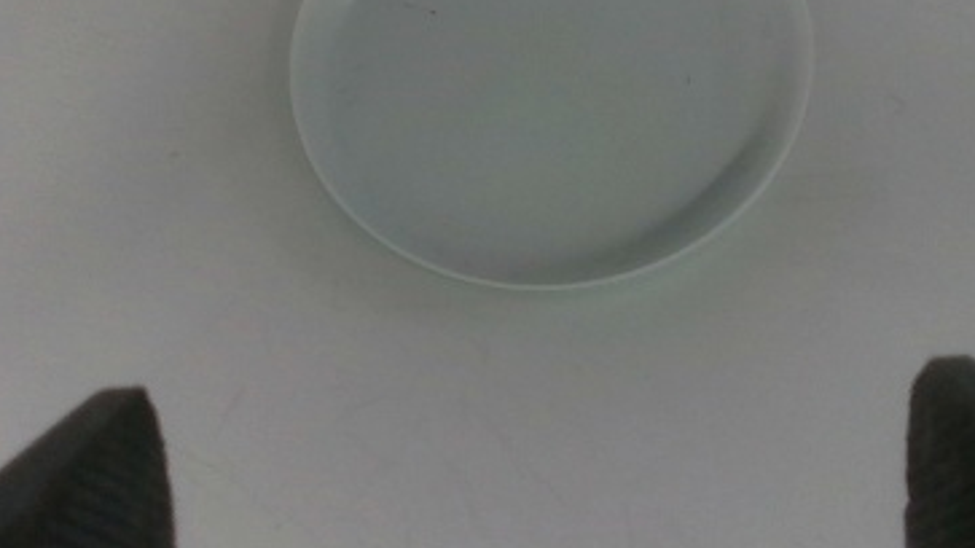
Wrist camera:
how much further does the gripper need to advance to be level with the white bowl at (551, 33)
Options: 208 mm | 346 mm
346 mm
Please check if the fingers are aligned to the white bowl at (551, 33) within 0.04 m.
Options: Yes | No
No
